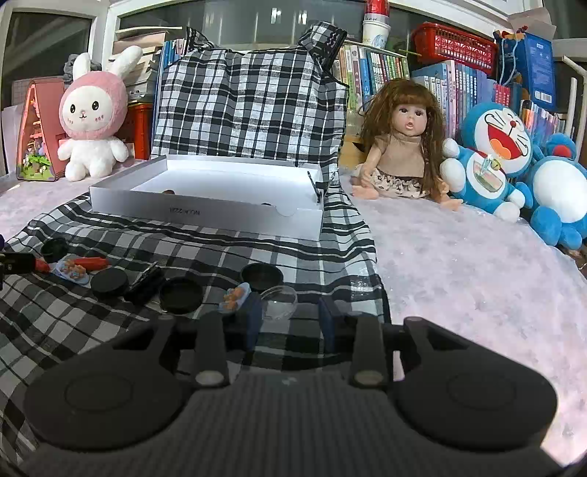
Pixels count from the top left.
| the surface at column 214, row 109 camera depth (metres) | 0.487 |
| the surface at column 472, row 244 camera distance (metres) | 0.319 |
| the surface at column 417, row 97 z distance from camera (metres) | 0.401 |
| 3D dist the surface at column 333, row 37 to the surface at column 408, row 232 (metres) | 0.404 |
